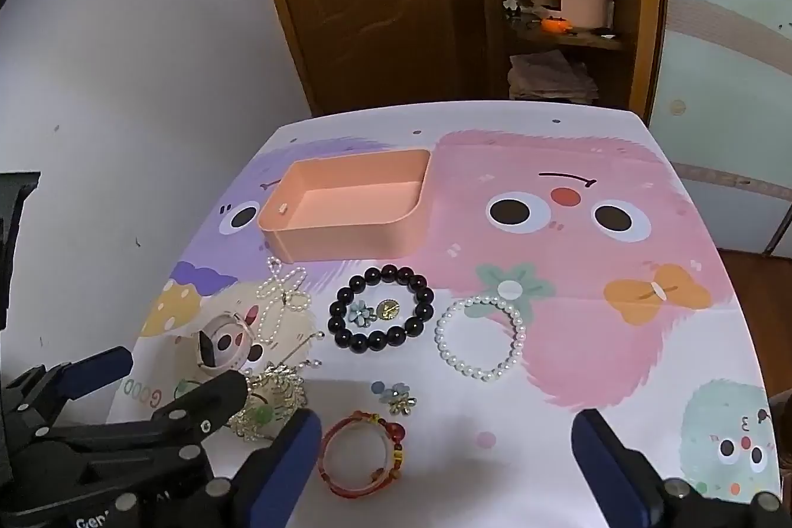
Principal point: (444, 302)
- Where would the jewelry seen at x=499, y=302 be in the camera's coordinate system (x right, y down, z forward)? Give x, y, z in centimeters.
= (4.3, -0.9, 29.4)
